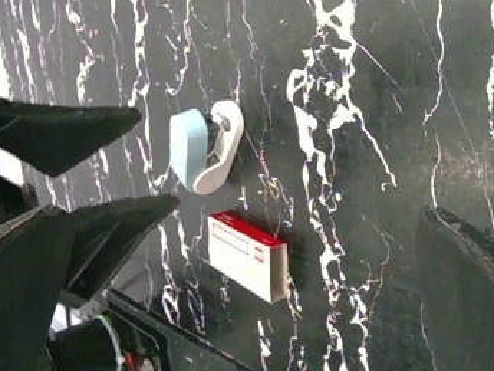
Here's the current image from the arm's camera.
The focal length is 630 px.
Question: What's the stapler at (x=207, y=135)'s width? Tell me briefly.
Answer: About 4.3 centimeters.

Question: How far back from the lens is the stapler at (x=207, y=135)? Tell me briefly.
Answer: Close to 39.0 centimeters.

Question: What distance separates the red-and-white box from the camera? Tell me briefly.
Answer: I'd say 39.8 centimeters.

